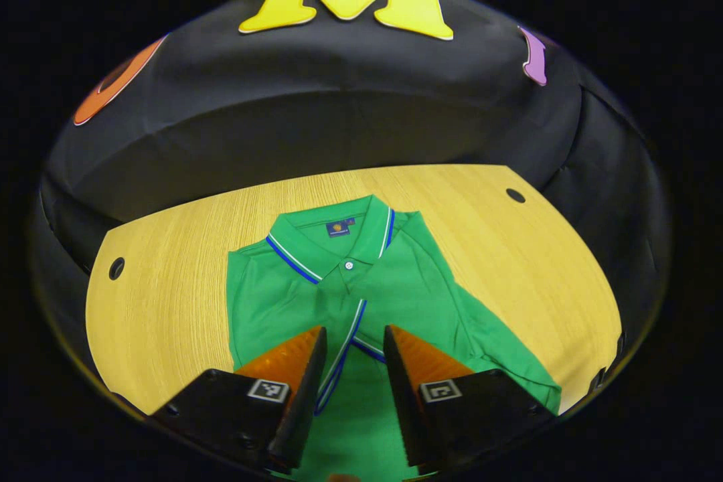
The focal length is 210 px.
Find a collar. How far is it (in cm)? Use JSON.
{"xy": [312, 260], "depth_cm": 23.9}
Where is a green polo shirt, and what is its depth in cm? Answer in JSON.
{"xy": [345, 272], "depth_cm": 23.2}
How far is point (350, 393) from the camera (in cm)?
14.9
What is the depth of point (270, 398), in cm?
5.6
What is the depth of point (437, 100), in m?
0.281
